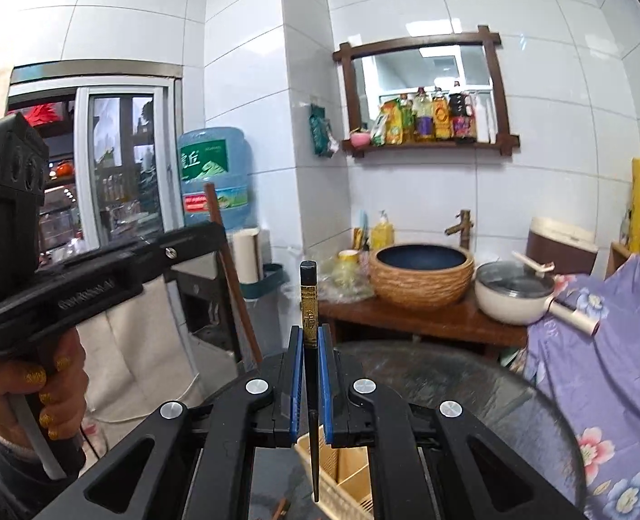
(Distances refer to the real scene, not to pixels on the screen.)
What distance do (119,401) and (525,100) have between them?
6.751 ft

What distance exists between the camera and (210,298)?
0.949 meters

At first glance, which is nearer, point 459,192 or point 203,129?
point 203,129

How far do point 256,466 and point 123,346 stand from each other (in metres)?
0.822

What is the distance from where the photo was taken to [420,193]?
112.2 cm

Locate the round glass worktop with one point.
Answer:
[471,387]

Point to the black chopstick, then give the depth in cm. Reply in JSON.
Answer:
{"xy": [310, 319], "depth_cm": 11.9}

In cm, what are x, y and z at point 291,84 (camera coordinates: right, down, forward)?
(-9.7, -63.3, 86.1)

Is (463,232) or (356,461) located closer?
(356,461)

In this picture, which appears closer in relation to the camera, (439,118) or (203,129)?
(203,129)

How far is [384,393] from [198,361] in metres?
1.292

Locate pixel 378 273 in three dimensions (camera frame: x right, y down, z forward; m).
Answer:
(0.189, 0.043, 0.898)

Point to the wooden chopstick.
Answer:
(231, 273)

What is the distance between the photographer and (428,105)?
924 mm

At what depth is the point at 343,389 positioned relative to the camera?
3.17 inches

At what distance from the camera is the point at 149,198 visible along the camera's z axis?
1003mm

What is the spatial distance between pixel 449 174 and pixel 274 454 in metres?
1.123

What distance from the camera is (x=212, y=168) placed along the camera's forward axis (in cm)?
85.9

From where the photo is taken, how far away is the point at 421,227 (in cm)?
116.1

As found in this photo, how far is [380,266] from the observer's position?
0.882m
